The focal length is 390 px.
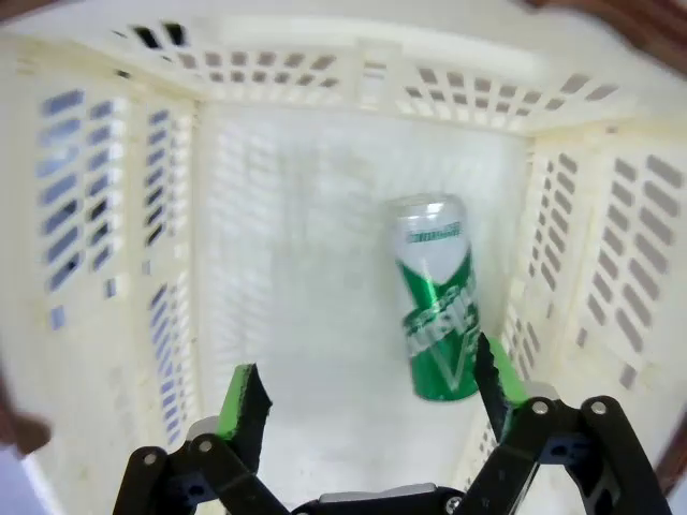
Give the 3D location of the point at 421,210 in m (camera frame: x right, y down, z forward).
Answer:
(0.047, -0.032, 0.232)

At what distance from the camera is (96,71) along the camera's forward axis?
0.122 meters

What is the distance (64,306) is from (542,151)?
276 mm

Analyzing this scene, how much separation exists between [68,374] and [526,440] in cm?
16.9

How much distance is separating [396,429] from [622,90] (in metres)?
0.292

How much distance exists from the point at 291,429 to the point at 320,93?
0.262 m

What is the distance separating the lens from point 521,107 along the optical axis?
0.169 m

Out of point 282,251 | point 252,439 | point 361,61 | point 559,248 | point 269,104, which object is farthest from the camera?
point 282,251

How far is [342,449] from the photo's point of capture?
1.031ft

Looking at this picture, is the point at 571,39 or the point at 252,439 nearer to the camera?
the point at 571,39

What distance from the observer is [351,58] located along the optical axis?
0.136 m

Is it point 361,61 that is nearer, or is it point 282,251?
point 361,61

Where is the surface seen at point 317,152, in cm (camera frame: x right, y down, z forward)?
(-1.8, -7.4, 25.3)

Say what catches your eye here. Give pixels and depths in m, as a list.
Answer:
- green can (435,311): 0.236 m
- Shopping basket (108,215): 0.159 m

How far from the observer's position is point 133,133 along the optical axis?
0.169 meters

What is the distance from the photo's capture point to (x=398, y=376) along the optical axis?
294mm

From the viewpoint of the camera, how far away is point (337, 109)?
9.55 inches

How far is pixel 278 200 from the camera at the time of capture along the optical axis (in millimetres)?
262
